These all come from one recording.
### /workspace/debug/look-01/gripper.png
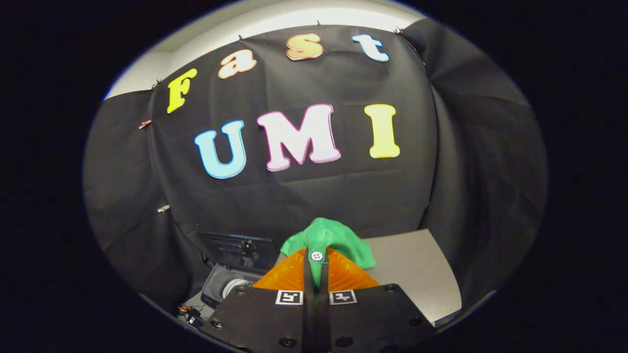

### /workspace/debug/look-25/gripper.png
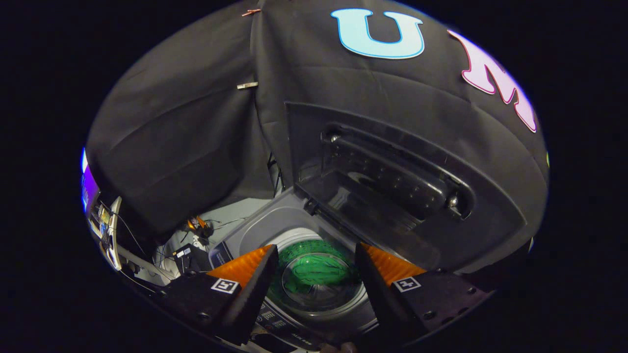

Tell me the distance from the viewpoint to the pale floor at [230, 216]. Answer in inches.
About 38.0 inches
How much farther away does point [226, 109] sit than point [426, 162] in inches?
About 20.9 inches
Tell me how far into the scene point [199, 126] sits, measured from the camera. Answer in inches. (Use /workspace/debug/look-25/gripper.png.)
About 23.7 inches
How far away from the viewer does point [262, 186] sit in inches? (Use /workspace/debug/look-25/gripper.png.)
About 41.4 inches
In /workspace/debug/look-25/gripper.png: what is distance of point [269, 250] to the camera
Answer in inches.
About 5.2 inches
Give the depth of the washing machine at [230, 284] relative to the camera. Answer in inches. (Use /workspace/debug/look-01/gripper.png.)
About 18.2 inches
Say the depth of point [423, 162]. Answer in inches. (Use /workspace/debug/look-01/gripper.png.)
About 28.0 inches
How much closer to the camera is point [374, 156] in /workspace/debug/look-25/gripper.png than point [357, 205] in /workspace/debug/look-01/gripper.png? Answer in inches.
26.0 inches
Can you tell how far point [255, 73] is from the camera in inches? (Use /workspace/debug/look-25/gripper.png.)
About 22.9 inches
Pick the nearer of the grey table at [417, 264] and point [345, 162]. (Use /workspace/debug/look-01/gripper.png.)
The grey table at [417, 264]
